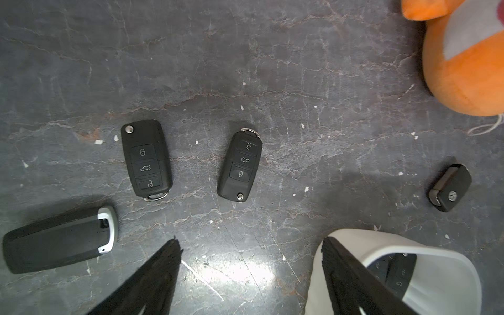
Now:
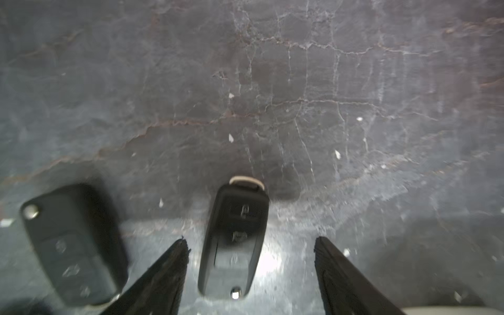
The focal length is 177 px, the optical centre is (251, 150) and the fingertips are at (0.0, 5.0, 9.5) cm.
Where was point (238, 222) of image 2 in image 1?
[245, 151]
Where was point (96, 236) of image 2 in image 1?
[162, 150]
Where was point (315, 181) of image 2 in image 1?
[289, 140]
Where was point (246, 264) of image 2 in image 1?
[247, 179]
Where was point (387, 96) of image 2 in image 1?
[330, 96]
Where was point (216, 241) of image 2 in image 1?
[232, 161]
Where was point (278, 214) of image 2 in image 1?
[266, 157]
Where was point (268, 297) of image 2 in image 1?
[257, 213]
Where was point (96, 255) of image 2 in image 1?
[161, 161]
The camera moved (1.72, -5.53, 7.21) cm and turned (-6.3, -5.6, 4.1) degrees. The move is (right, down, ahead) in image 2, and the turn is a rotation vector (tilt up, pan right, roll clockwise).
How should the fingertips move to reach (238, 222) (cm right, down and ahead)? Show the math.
Same point in image 1: (245, 151)
Lens distortion: small
Without the rotation = (245, 151) rotated by (6.3, 5.6, -4.1) degrees = (262, 131)
Parallax in y = 131 - 222 = -91 px
Pixels from centre = 131 - 150 = -19 px
Depth = (focal length * move down - pixels from centre * move ahead) / parallax = (177 * (-5.53) - (-19) * 7.21) / (-91) = (-978.81 - (-136.99)) / (-91) = -841.82 / (-91) = 9.3 cm
Right of the camera ≈ -0.7 cm
Down from the camera ≈ 3.5 cm
Offset = (right, down, depth) - fingertips = (-0.7, 3.5, 9.3) - (0.0, 5.0, 9.5) = (-0.7, -1.5, -0.2) cm
Would the fingertips close on that exact spot? maybe
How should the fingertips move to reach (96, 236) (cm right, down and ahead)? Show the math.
Same point in image 1: (162, 150)
Lens distortion: small
Without the rotation = (162, 150) rotated by (6.3, 5.6, -4.1) degrees = (182, 136)
Parallax in y = 136 - 236 = -100 px
Pixels from centre = 136 - 150 = -14 px
Depth = (focal length * move down - pixels from centre * move ahead) / parallax = (177 * (-5.53) - (-14) * 7.21) / (-100) = (-978.81 - (-100.94)) / (-100) = -877.87 / (-100) = 8.8 cm
Right of the camera ≈ -7.7 cm
Down from the camera ≈ 4.0 cm
Offset = (right, down, depth) - fingertips = (-7.7, 4.0, 8.8) - (0.0, 5.0, 9.5) = (-7.7, -1.0, -0.7) cm
Would the fingertips close on that exact spot? no
